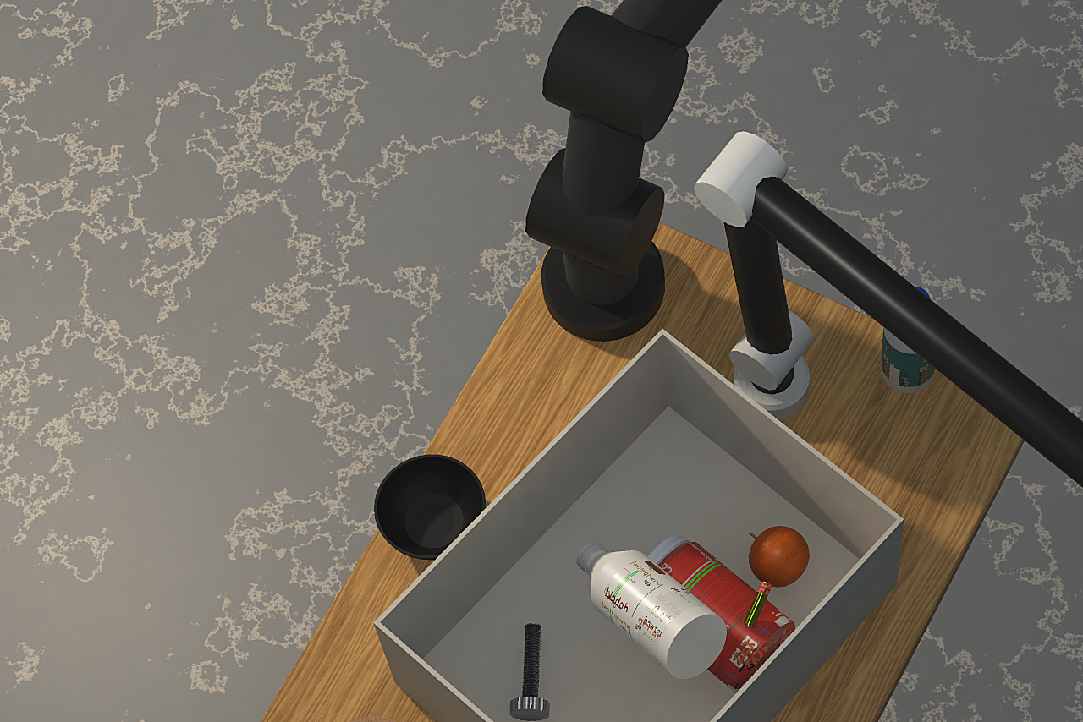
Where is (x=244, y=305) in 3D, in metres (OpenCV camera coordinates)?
(-0.392, -0.073, 3.822)

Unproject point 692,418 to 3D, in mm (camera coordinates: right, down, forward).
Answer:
(151, 57, 2902)

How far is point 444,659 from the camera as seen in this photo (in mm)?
2832

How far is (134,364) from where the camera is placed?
3796 millimetres

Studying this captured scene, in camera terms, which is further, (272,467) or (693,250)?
(272,467)

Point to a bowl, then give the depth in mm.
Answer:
(427, 505), 2902 mm

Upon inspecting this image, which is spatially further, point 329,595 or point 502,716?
point 329,595

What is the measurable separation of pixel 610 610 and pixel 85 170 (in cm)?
148.5

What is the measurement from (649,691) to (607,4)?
1430 millimetres

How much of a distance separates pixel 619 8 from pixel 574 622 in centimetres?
60.0

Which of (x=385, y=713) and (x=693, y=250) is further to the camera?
(x=693, y=250)

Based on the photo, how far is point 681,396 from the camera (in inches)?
113.33

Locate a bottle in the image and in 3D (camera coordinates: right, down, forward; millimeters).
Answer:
(653, 609), at (103, 229, 2664)

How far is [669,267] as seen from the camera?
9.846 feet

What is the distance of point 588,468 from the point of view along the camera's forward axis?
2860mm

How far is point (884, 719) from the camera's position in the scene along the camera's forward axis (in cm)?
351.7

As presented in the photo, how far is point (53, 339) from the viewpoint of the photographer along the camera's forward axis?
150.44 inches

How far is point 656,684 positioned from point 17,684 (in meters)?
1.120

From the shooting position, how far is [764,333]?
109.34 inches
